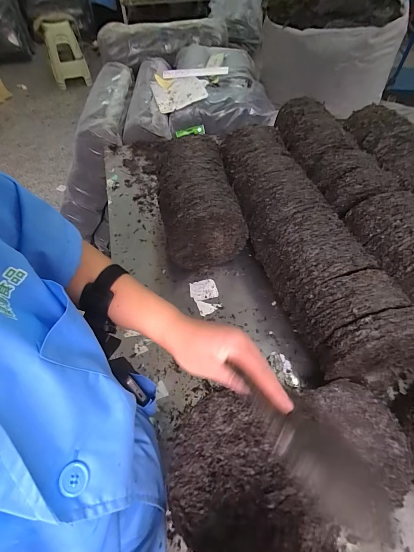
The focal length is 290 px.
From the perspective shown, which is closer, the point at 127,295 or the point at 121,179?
the point at 127,295

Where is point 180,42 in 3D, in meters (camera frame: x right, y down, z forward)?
(-0.138, -1.237, 1.527)

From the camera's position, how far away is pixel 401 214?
639mm

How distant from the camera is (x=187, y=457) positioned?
1.178ft

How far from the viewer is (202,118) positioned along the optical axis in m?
1.165

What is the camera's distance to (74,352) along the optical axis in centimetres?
23.9

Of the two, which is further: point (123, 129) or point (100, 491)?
point (123, 129)

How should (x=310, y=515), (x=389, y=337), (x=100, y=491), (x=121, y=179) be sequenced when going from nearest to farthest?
(x=100, y=491) < (x=310, y=515) < (x=389, y=337) < (x=121, y=179)

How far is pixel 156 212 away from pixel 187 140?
0.238 m

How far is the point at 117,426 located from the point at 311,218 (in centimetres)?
55.9

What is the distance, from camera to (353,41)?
1.042 metres

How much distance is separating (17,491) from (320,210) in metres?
0.668

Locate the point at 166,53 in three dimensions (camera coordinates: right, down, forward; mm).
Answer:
(-204, -1127, 1461)

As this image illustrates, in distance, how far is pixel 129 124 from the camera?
1.156m

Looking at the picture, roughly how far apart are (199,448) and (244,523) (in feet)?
0.288

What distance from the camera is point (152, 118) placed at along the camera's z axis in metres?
1.134

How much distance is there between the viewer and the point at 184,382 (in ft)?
2.011

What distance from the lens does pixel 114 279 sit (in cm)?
34.3

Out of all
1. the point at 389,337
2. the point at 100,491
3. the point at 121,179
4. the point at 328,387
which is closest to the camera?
the point at 100,491

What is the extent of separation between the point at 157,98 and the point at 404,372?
126.9 cm

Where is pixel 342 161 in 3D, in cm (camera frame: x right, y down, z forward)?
(35.6, -30.0, 75.5)

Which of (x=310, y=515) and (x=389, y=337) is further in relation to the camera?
(x=389, y=337)

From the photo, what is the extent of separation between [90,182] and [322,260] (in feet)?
3.563
